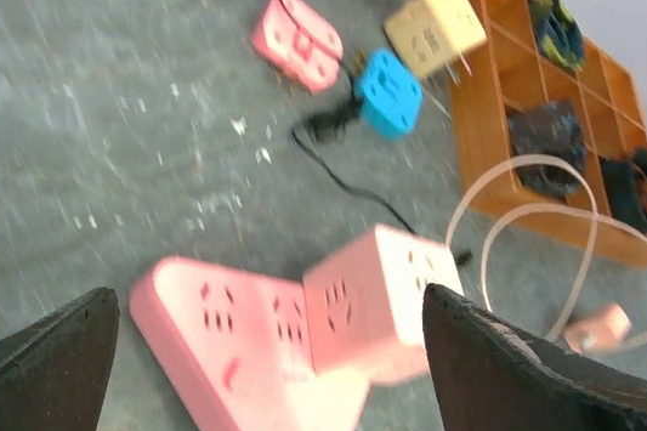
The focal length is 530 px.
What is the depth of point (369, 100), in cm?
39.6
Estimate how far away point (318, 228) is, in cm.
34.9
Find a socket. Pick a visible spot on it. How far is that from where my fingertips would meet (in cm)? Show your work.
Where the fingertips would meet: pixel (268, 299), depth ~ 14.9 cm
Socket: pixel (219, 316), depth ~ 24.9 cm
Forward = object depth - fingertip depth = 24.9 - 14.9 = 10.0 cm
Right of the fingertips ~ -2.5 cm
Down from the fingertips ~ 2.1 cm
Distance = sqrt(forward**2 + right**2 + down**2) = sqrt(10.0**2 + (-2.5)**2 + 2.1**2) = 10.5 cm
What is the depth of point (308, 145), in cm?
36.6
